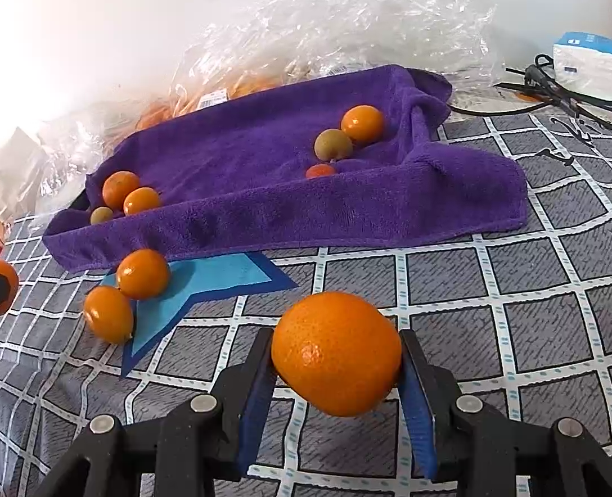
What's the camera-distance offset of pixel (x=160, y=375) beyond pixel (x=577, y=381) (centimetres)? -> 6.2cm
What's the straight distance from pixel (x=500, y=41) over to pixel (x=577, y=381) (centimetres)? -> 47.2cm
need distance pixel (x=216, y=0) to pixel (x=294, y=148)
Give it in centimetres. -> 33.9cm
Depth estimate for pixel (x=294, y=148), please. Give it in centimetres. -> 28.3cm
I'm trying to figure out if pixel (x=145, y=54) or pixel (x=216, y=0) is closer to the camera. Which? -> pixel (x=216, y=0)
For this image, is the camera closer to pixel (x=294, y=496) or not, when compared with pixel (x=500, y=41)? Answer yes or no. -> yes
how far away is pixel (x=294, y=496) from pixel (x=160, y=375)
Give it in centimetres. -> 9.3cm
